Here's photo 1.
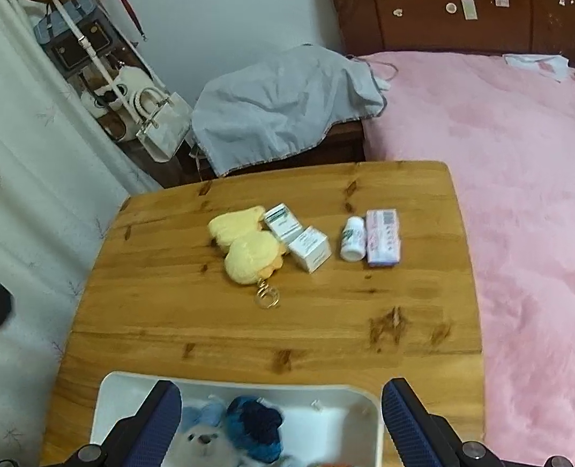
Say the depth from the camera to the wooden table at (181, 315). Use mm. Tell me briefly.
447 millimeters from the camera.
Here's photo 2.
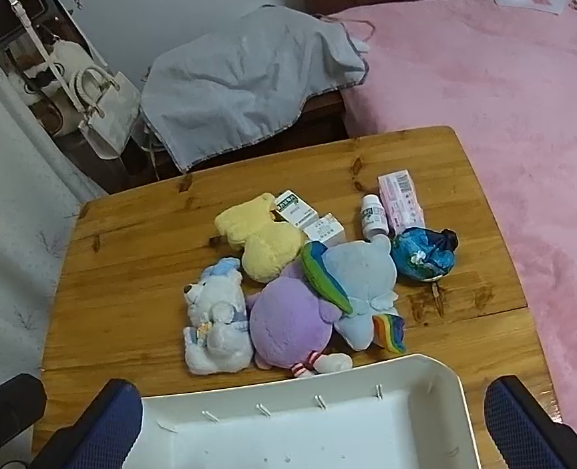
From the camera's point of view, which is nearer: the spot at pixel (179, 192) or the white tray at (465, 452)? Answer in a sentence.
Pretty sure it's the white tray at (465, 452).
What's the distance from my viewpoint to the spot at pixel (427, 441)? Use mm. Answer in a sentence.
The spot at pixel (427, 441) sits about 346 millimeters away.
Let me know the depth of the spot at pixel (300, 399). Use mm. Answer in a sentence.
That's 374 millimeters.
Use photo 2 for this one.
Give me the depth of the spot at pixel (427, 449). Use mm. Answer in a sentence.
I'd say 341 millimeters.
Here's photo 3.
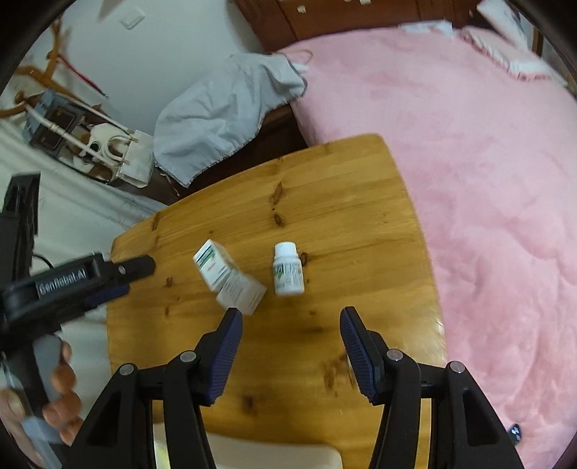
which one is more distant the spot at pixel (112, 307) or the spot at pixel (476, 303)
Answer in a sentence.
The spot at pixel (112, 307) is farther.
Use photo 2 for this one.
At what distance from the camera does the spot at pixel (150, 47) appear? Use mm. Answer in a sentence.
I'd estimate 1203 millimeters.
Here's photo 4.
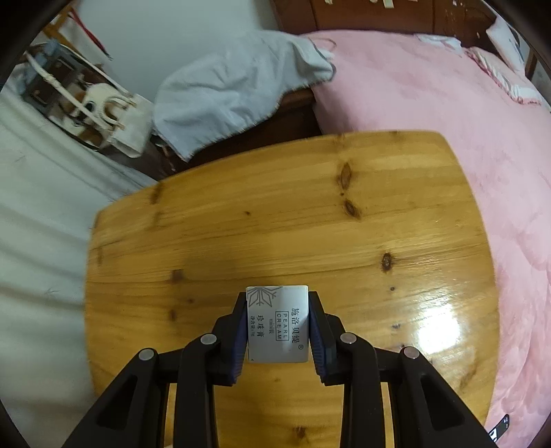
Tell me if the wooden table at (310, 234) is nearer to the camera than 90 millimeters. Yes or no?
no
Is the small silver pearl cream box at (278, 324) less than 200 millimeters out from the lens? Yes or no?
yes
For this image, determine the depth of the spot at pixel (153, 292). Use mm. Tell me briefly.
About 238 millimeters.
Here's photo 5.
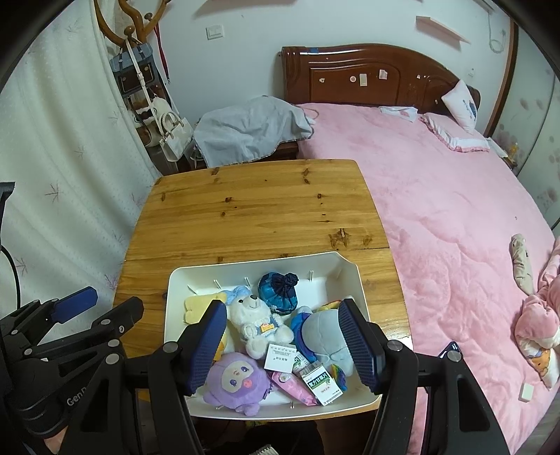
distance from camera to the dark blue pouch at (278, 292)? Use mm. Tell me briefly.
About 353 millimeters.
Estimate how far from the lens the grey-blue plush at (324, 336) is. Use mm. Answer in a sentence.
The depth is 291 millimeters.
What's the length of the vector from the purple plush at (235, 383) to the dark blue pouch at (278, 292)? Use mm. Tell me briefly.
Looks like 164 millimeters.
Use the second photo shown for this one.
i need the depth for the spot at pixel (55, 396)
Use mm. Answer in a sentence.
I'd say 476 millimeters.
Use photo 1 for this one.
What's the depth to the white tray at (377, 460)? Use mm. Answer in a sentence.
It's roughly 205 millimeters from the lens.
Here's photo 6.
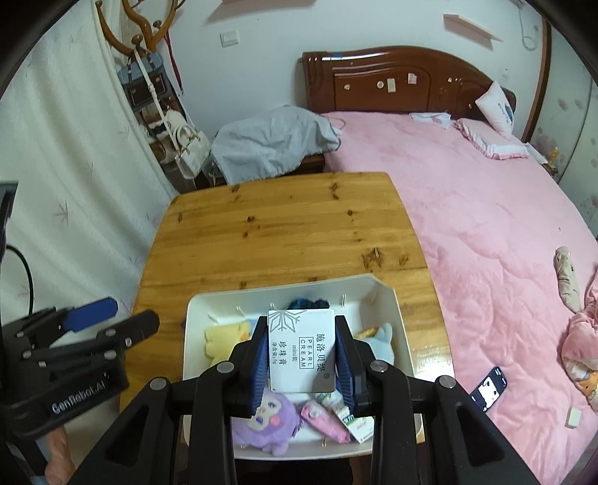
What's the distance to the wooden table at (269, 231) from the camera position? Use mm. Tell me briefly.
Around 506 millimeters.
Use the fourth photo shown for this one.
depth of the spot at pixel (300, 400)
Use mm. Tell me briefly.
Approximately 163 millimeters.
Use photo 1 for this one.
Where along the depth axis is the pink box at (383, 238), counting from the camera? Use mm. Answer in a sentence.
Its depth is about 411 millimeters.
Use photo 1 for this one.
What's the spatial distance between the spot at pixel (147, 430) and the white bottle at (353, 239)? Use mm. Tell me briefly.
Roughly 362 millimeters in a straight line.
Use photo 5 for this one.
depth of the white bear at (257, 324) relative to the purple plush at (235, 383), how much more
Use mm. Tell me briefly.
Something like 63 millimeters.
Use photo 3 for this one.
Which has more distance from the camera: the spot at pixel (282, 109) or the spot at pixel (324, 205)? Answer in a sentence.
The spot at pixel (282, 109) is the farther one.
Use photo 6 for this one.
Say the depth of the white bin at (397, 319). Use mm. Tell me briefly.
Close to 296 millimeters.
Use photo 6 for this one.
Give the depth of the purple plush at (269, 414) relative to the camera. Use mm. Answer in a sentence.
The camera is 250 millimeters from the purple plush at (269, 414).
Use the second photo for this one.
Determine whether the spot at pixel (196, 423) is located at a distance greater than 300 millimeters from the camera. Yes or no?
yes
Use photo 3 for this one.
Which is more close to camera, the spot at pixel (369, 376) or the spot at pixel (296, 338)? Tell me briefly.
Looks like the spot at pixel (369, 376).
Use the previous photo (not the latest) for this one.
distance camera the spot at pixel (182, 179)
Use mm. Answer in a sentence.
It's 606 millimeters away.
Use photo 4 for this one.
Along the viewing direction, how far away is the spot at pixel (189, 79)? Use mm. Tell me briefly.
473 millimeters, roughly.
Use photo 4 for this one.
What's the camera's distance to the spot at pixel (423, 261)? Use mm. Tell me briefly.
Close to 171 millimeters.
